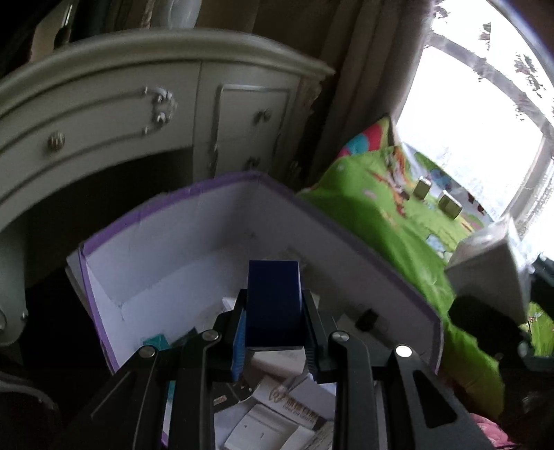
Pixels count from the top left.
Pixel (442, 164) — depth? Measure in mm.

560

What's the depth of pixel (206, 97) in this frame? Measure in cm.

28.0

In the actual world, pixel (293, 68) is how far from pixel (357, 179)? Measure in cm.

28.4

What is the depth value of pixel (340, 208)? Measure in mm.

251

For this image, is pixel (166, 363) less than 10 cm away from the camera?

Yes.

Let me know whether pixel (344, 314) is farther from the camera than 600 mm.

No.

